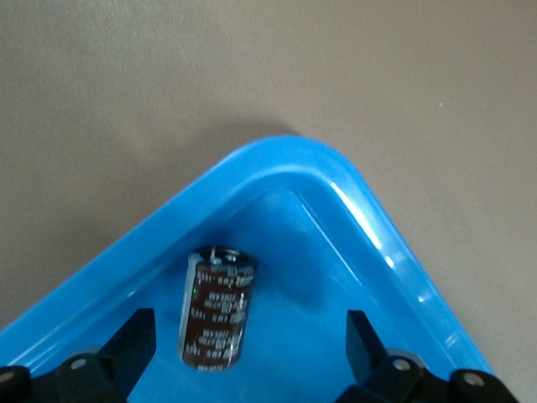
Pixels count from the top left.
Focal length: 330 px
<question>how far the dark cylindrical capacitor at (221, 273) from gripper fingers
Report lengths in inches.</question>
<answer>The distance separating the dark cylindrical capacitor at (221, 273) from the fingertips is 2.1 in.</answer>
